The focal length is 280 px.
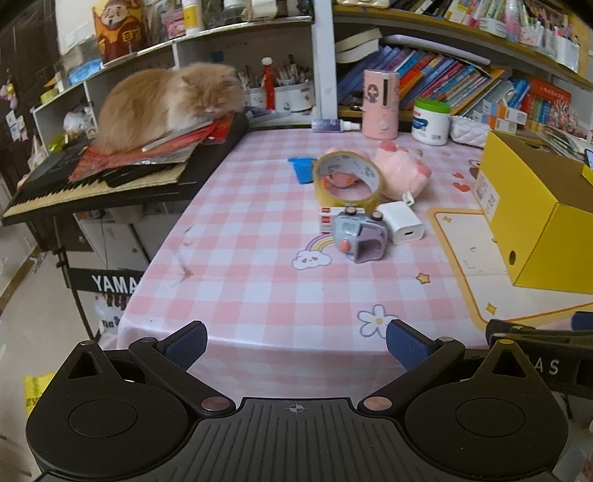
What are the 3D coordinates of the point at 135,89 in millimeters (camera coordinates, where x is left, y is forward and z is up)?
(387, 489, 399)

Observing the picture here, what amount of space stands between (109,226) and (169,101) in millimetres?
806

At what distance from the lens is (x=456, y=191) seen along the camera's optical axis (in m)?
0.409

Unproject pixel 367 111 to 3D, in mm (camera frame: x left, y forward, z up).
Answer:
(-159, 561, 333)

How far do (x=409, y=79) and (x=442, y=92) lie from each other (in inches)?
4.25

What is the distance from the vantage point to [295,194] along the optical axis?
418mm

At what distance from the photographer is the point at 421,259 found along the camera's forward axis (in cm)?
29.8

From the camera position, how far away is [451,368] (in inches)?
3.01

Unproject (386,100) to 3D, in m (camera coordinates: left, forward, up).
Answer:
(-0.193, 0.518, 0.341)

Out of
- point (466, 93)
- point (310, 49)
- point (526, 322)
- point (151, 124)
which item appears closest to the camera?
point (526, 322)

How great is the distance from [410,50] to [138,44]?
805 mm

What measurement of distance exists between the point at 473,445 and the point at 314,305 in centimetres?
22.7

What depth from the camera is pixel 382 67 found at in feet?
1.974

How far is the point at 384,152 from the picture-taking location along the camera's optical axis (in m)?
0.352

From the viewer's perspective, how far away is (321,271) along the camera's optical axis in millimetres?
296

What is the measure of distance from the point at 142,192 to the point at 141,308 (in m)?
0.324

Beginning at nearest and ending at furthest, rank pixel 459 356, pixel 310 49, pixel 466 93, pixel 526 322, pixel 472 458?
1. pixel 472 458
2. pixel 459 356
3. pixel 526 322
4. pixel 466 93
5. pixel 310 49

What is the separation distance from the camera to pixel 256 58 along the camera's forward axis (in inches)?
30.37

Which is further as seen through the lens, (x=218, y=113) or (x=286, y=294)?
(x=218, y=113)

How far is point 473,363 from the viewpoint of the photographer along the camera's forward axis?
0.078 metres

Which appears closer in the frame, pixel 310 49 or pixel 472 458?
pixel 472 458

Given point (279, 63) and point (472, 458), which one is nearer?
point (472, 458)

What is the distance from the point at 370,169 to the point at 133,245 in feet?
3.698
